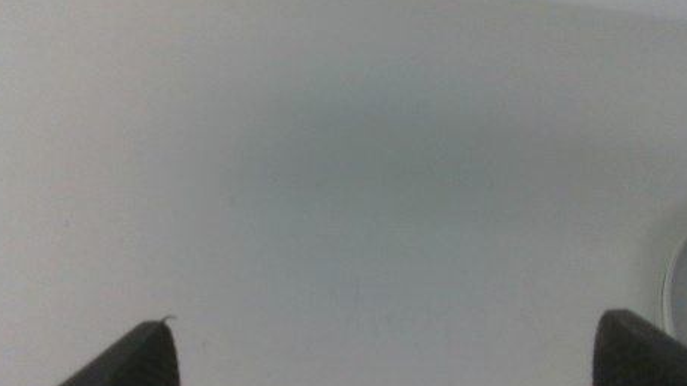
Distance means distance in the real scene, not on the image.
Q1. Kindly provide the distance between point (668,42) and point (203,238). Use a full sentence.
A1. The distance of point (668,42) from point (203,238) is about 39.5 centimeters.

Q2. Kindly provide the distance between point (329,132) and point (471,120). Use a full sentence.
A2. The distance of point (329,132) from point (471,120) is about 10.0 centimeters.

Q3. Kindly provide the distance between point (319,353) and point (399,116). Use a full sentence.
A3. The distance of point (319,353) from point (399,116) is about 17.6 centimeters.

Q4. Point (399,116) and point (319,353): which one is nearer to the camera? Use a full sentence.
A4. Depth-wise, of point (399,116) and point (319,353), the nearer is point (319,353).

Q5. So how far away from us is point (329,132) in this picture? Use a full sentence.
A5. The range from the camera to point (329,132) is 44.0 centimeters.

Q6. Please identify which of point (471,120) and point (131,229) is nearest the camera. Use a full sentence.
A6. Out of point (471,120) and point (131,229), closest to the camera is point (131,229).

